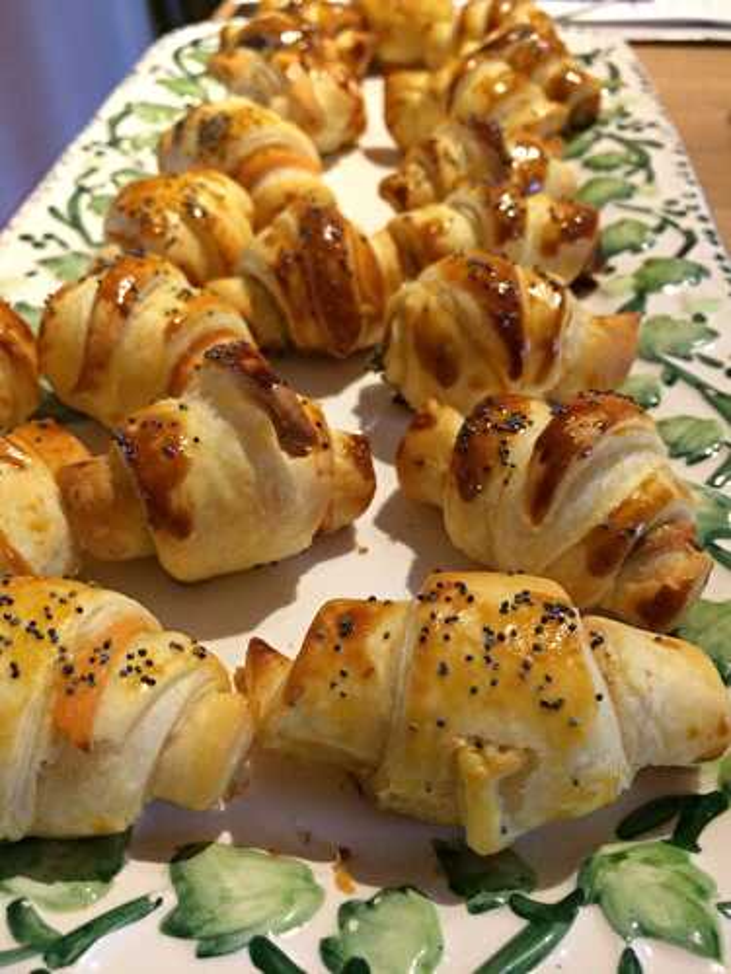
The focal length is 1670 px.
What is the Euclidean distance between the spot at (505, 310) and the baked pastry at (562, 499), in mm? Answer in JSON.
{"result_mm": 74}

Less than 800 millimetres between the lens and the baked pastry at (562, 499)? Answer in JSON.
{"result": true}

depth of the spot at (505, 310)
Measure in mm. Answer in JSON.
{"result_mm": 447}

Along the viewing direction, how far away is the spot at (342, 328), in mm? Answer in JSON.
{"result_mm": 485}

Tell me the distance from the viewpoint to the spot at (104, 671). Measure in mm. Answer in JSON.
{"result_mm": 347}

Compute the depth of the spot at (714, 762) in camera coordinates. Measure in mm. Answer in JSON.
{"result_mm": 369}

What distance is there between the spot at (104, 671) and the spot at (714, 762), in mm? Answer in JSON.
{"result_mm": 135}

